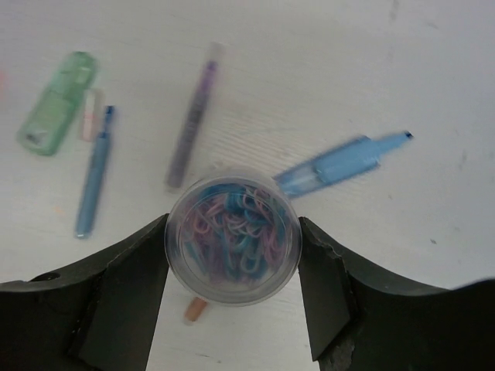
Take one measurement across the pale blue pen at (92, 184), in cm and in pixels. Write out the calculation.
True size ≈ 10.7 cm
Opposite edges: (81, 238), (110, 106)
Size in the image = √((110 - 81)² + (238 - 106)²) = 135 px
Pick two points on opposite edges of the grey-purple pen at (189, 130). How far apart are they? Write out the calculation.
True size ≈ 11.8 cm
Opposite edges: (171, 188), (218, 43)
Size in the image = √((218 - 171)² + (188 - 43)²) = 152 px
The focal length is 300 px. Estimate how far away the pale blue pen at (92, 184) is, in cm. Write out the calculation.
Distance from the camera = focal length · true size / size in the image = 300 · 10.7 / 135 = 23.8 cm
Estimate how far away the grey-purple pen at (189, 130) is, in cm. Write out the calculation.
Distance from the camera = focal length · true size / size in the image = 300 · 11.8 / 152 = 23.3 cm
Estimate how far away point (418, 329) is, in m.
0.050
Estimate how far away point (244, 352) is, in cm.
24.8
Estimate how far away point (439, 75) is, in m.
0.238
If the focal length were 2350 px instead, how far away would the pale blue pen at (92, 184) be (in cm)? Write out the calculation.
Distance from the camera = focal length · true size / size in the image = 2350 · 10.7 / 135 = 186.3 cm
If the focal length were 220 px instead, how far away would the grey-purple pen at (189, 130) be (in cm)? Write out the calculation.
Distance from the camera = focal length · true size / size in the image = 220 · 11.8 / 152 = 17.1 cm
